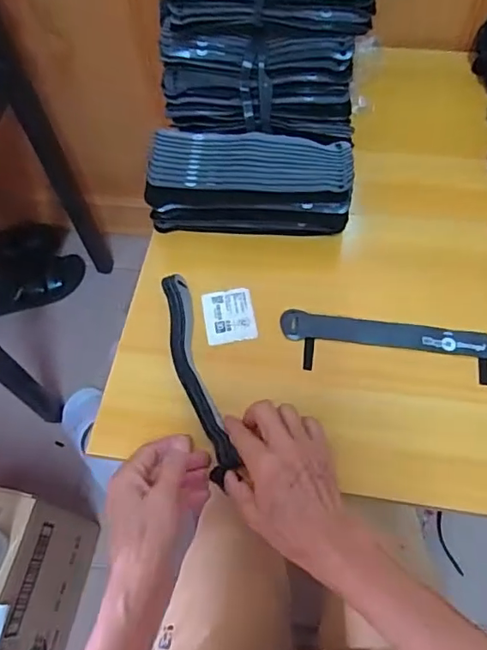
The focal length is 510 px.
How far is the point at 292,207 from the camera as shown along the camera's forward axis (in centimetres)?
51.9

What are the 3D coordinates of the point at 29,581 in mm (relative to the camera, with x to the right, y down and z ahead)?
(-281, 337, 674)

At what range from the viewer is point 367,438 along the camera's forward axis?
60.4cm

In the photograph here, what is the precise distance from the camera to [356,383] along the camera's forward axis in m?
0.606

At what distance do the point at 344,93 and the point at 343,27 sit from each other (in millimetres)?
62

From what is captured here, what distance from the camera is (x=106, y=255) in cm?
113.4

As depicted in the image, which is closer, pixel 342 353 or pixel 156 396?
pixel 156 396

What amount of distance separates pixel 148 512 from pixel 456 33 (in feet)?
2.316

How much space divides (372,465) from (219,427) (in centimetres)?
24.9

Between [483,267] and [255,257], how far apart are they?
304 mm

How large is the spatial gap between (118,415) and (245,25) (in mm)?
409

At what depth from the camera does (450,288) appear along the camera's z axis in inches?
25.39

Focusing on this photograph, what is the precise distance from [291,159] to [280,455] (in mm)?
300

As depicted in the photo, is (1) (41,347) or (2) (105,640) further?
(1) (41,347)

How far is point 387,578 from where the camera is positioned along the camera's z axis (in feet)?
1.151

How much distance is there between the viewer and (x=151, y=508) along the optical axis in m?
0.352

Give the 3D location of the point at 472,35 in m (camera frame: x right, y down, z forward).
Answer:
(0.304, -0.383, 0.680)

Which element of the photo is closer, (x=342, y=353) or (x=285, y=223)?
(x=285, y=223)

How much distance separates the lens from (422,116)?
0.717 meters

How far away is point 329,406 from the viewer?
1.987 feet

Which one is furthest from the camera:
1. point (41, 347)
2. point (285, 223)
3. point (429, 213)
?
point (41, 347)

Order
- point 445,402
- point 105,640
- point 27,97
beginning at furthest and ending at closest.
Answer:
1. point 27,97
2. point 445,402
3. point 105,640

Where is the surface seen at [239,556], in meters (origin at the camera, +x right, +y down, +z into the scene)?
(-0.004, 0.219, 0.485)
